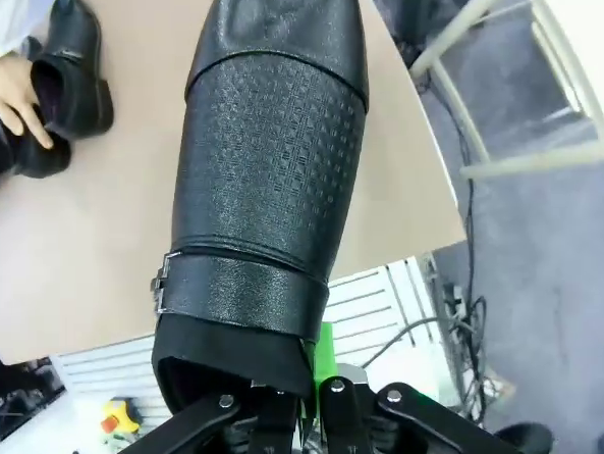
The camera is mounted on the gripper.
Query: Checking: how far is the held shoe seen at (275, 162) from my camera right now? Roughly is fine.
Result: 4 in
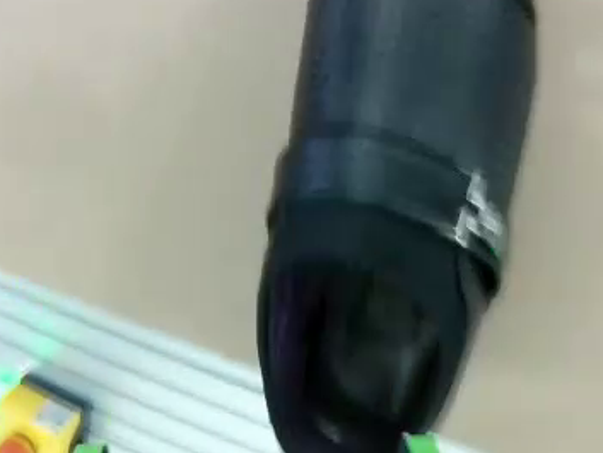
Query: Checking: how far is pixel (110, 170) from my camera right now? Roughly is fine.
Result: 12 in
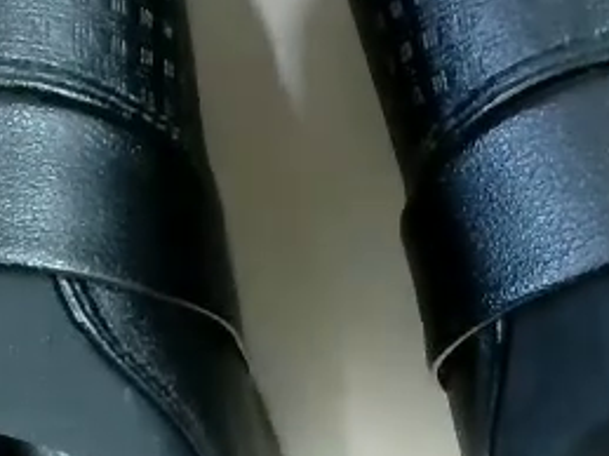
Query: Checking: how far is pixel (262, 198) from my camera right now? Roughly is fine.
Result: 7 in
